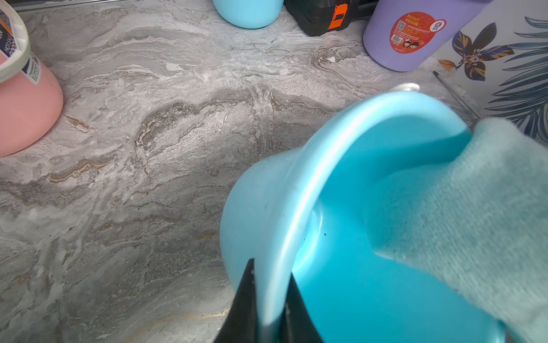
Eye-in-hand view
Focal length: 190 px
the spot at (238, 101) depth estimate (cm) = 34
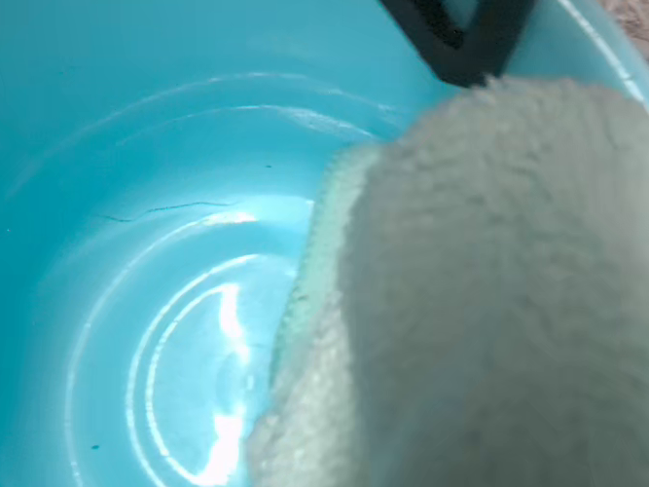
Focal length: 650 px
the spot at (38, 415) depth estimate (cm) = 23
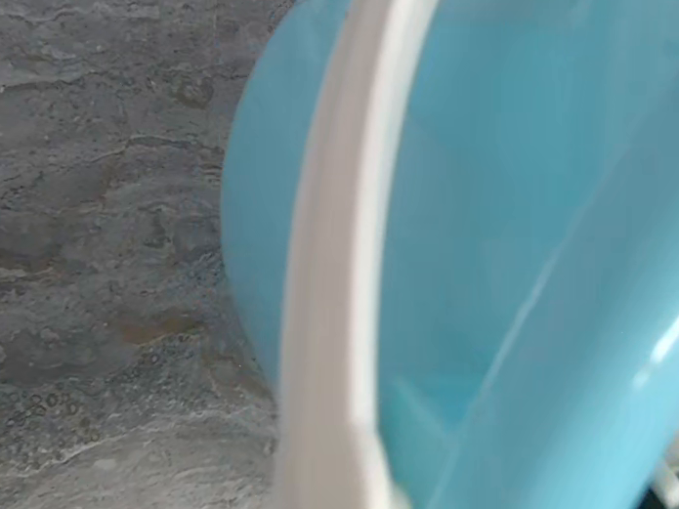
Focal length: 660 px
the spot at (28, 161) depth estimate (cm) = 25
